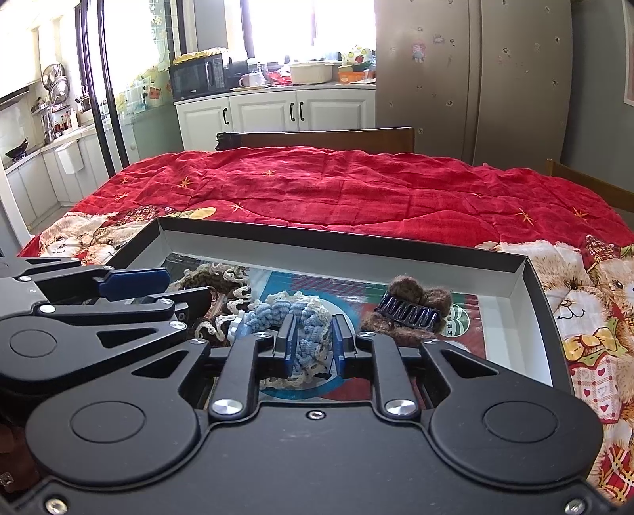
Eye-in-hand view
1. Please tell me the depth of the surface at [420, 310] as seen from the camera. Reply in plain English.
The depth of the surface at [420, 310] is 0.156 m.
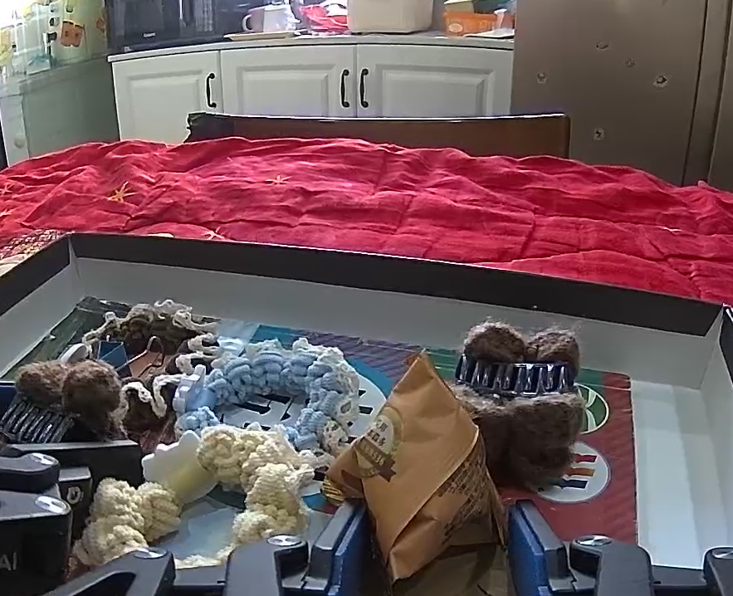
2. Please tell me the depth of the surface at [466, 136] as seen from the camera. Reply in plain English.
The depth of the surface at [466, 136] is 0.669 m.
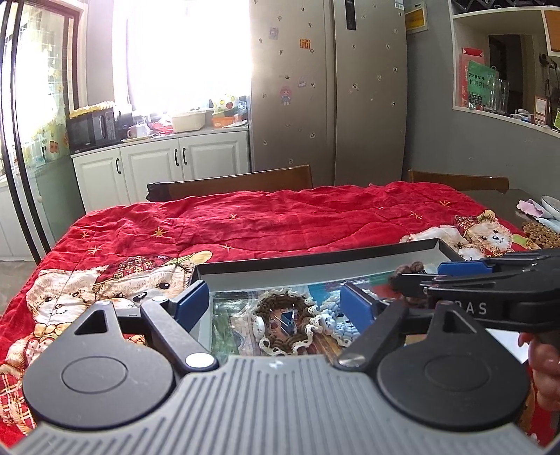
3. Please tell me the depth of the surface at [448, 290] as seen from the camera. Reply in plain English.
The depth of the surface at [448, 290] is 0.123 m.
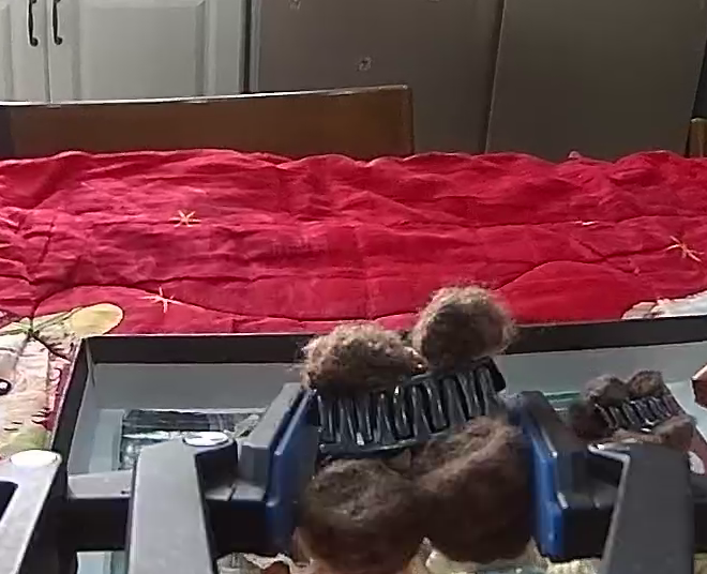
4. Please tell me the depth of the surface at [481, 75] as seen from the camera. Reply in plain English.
The depth of the surface at [481, 75] is 1.446 m.
